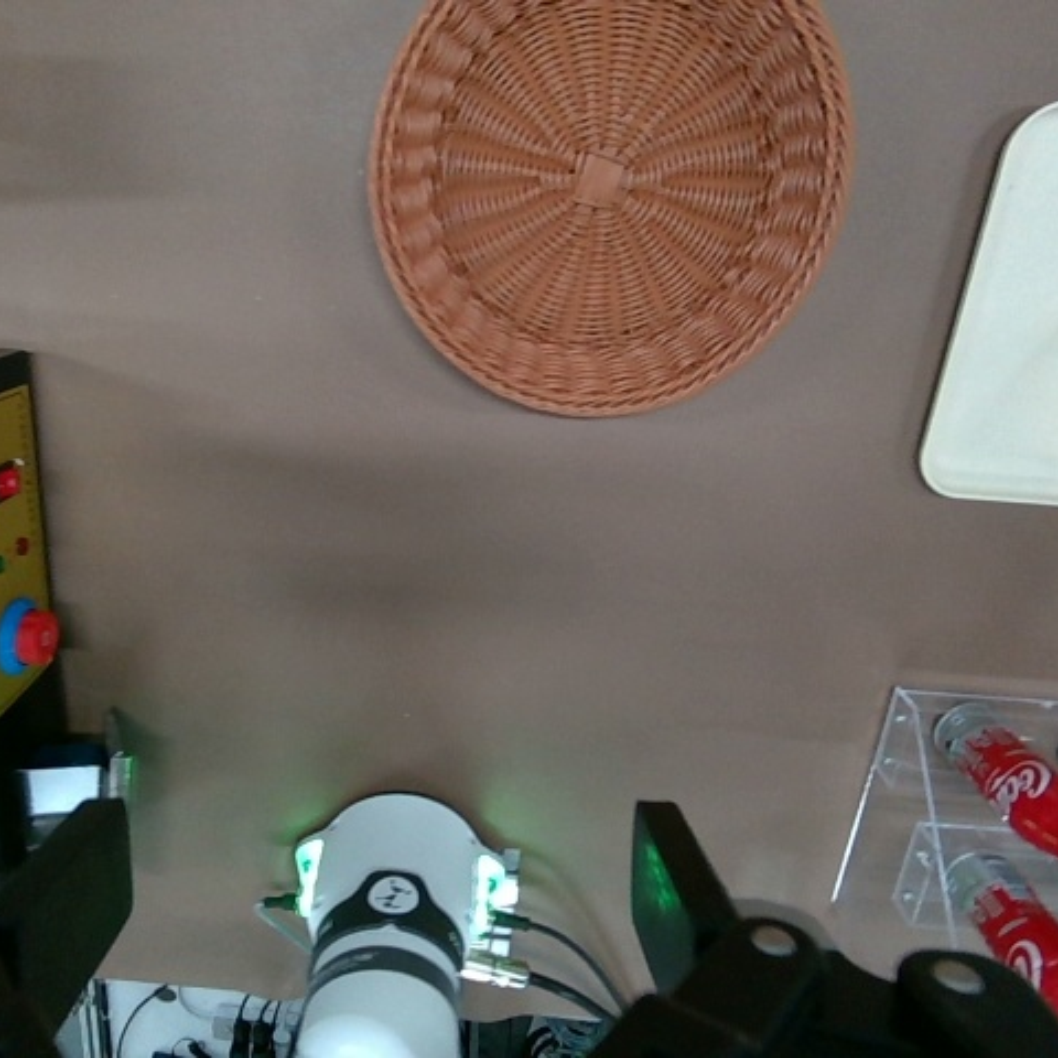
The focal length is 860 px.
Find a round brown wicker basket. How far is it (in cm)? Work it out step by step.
Pixel: (609, 177)
Opposite edges: (373, 208), (840, 208)
Size in pixels = 840 - 373 = 467 px
Real size ~ 28.7 cm
Distance from the camera = focal length * real size / size in pixels = 860 * 28.7 / 467 = 52.9 cm
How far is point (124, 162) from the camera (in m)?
0.583
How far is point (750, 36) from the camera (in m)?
0.514
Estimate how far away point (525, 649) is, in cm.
70.2
